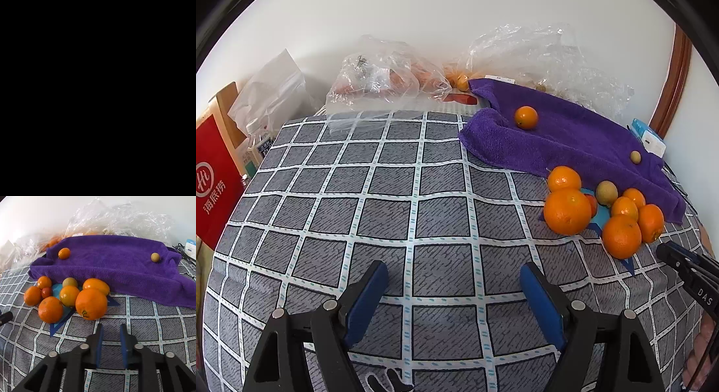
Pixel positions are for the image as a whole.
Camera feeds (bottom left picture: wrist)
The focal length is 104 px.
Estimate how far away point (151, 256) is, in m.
0.225
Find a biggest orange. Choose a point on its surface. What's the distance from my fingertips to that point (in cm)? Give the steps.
Where the fingertips would meet: at (112, 329), depth ~ 12.9 cm
Biggest orange: at (91, 303), depth ~ 11.9 cm
Ahead = object depth - fingertip depth = 11.9 - 12.9 = -1.0 cm
Right of the fingertips ~ -2.4 cm
Down from the fingertips ~ -3.3 cm
Distance = sqrt(ahead**2 + right**2 + down**2) = sqrt((-1.0)**2 + (-2.4)**2 + (-3.3)**2) = 4.2 cm
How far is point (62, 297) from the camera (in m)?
0.141
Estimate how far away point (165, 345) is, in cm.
11.1
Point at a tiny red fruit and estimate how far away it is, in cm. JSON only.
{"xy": [46, 292], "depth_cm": 15.6}
